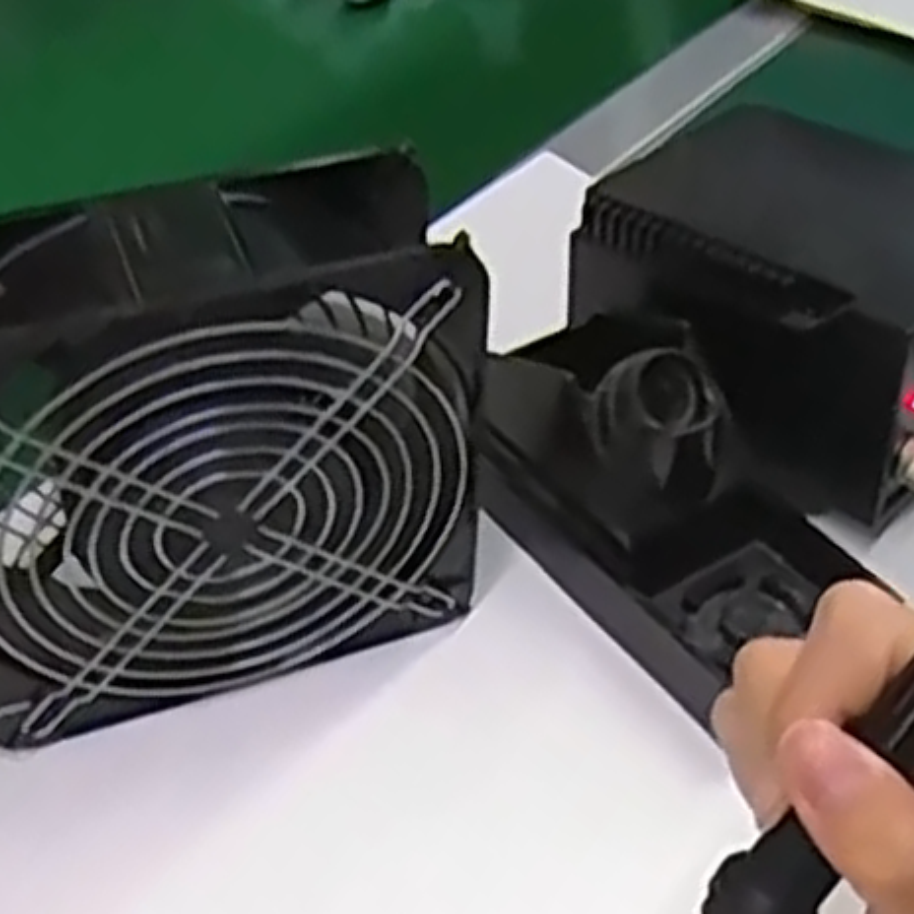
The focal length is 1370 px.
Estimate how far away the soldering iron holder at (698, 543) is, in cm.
46.3
